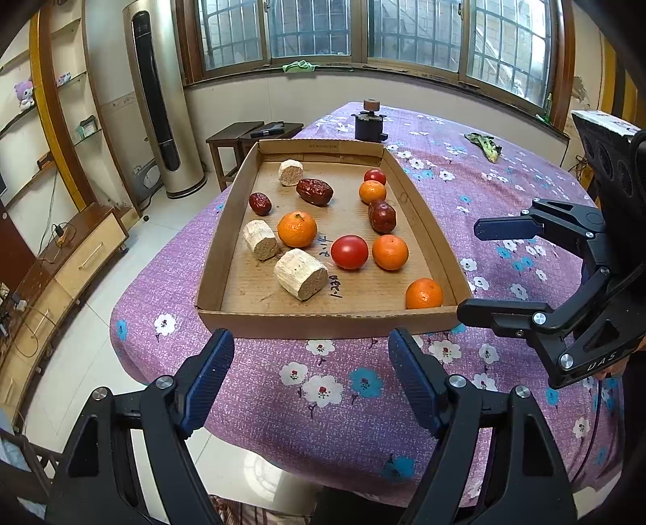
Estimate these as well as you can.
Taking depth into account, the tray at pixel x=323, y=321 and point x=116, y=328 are 212 mm apart.
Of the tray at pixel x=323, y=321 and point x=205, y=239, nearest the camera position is the tray at pixel x=323, y=321.
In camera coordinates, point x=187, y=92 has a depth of 1466 mm.
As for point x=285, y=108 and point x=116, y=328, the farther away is point x=285, y=108.
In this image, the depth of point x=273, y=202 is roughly 289 mm.
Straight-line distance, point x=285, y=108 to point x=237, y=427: 1707 mm.
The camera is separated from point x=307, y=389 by 153 mm.
